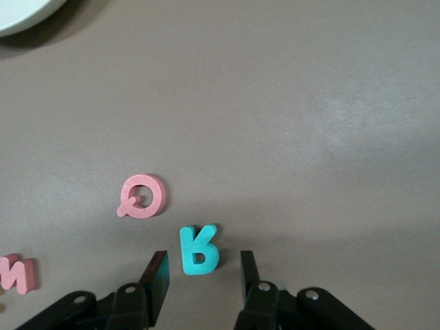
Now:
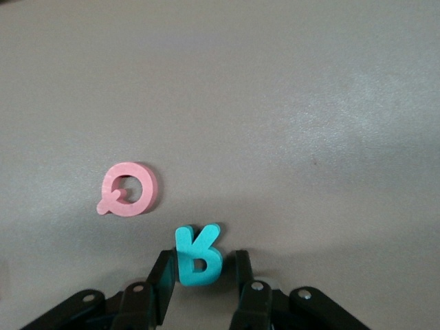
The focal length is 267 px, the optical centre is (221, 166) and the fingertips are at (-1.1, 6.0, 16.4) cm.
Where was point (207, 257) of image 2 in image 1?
[206, 252]
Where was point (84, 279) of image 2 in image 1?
[107, 269]
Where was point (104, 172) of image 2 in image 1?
[122, 182]
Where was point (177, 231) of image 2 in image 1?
[181, 230]
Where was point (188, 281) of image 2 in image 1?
[190, 271]
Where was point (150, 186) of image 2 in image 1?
[159, 194]
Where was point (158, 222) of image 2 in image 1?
[166, 223]
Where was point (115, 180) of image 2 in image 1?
[131, 189]
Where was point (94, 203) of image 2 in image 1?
[115, 208]
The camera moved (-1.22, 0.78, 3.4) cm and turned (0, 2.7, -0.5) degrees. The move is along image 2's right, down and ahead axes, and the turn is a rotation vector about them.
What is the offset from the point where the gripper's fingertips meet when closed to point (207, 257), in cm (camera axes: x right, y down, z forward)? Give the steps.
Match in image 1: (206, 252)
Lens distortion: small, but the shift is too small to rely on once the turn is undone
Depth ≈ 15.1 cm
Right of the camera = (x − centre x) × depth / focal length = (207 − 221) × 15.1 / 267 = -0.8 cm
Down from the camera = (y − centre y) × depth / focal length = (257 − 166) × 15.1 / 267 = 5.1 cm
Offset = (right, down, depth) − fingertips = (-0.8, 5.1, 15.1) − (-1.1, 6.0, 16.4) = (0.3, -0.9, -1.3) cm
If I closed now, would that point be between the fingertips? yes
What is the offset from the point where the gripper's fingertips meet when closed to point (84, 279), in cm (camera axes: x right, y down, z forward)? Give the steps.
Match in image 1: (107, 269)
Lens distortion: small
Without the rotation = (107, 269) rotated by (0, -2.7, 0.5) degrees = (91, 270)
Disparity in y = 270 − 279 = -9 px, too small to triangulate
Depth ≈ 16.5 cm
Right of the camera ≈ -8.6 cm
Down from the camera ≈ 7.1 cm
Offset = (right, down, depth) − fingertips = (-8.6, 7.1, 16.5) − (-1.1, 6.0, 16.4) = (-7.5, 1.1, 0.1) cm
If I closed now, would that point be between the fingertips? no
